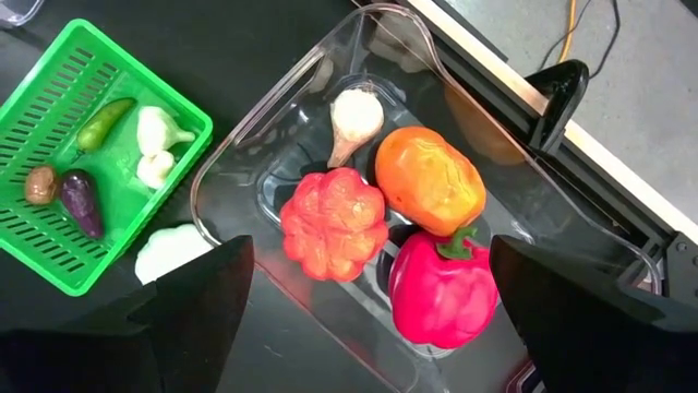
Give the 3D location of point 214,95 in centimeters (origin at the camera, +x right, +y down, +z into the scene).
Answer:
(-10.9, -8.3, 29.3)

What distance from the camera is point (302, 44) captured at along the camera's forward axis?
295mm

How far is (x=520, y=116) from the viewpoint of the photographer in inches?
11.67

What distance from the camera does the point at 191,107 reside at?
0.235m

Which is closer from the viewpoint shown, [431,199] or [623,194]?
[431,199]

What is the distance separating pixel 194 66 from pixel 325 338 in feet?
0.841

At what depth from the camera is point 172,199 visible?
0.292 m

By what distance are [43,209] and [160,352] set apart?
297 mm

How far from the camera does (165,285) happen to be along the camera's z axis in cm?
7.2

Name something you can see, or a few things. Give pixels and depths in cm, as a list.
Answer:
- orange fruit (429, 179): 24.4 cm
- white bulb (354, 118): 26.2 cm
- red-orange fruit (332, 223): 24.0 cm
- red pepper (443, 289): 23.8 cm

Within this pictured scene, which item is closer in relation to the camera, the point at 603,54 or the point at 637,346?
the point at 637,346

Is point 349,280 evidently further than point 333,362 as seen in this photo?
No

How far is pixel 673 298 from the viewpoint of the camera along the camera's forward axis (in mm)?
306

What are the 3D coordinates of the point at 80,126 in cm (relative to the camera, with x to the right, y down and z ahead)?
(-21.3, -5.5, 28.1)

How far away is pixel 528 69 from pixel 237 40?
1152mm

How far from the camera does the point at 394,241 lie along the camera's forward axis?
11.97 inches

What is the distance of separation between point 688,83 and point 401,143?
5.006ft

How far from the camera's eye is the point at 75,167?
284 millimetres
